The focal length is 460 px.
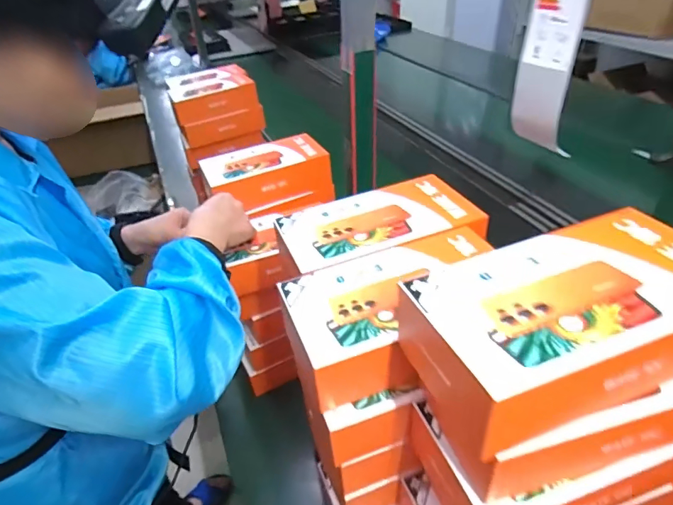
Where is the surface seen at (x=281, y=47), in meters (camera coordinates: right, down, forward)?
(-0.313, -1.153, 2.549)

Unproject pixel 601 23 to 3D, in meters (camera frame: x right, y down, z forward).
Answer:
(1.209, -1.057, 2.205)

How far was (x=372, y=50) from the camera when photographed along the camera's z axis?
73.3 centimetres

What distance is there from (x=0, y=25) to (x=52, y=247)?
0.635 ft

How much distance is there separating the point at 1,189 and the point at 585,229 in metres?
0.471

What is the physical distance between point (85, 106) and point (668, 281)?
55.7cm

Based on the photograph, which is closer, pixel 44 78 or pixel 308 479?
pixel 44 78

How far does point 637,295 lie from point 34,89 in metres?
0.530

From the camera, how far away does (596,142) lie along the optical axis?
7.932 ft

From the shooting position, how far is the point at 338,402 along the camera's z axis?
35.5 centimetres

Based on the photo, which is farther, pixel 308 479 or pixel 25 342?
pixel 308 479

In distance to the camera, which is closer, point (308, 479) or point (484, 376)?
point (484, 376)

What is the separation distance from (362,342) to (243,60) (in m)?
2.693

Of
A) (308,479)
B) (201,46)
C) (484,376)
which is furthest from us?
(201,46)

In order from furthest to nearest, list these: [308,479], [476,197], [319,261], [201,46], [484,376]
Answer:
[201,46], [476,197], [308,479], [319,261], [484,376]

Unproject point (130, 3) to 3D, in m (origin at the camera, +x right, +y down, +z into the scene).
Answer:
(-0.196, -0.236, 0.417)

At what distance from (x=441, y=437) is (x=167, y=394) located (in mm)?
222

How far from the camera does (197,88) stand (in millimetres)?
1022

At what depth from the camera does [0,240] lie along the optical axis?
14.00 inches

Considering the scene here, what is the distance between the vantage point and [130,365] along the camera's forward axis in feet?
1.214

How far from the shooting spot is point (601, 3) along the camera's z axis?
217.1 centimetres

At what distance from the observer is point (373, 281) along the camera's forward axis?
0.384 metres

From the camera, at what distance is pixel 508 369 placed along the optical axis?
240 mm
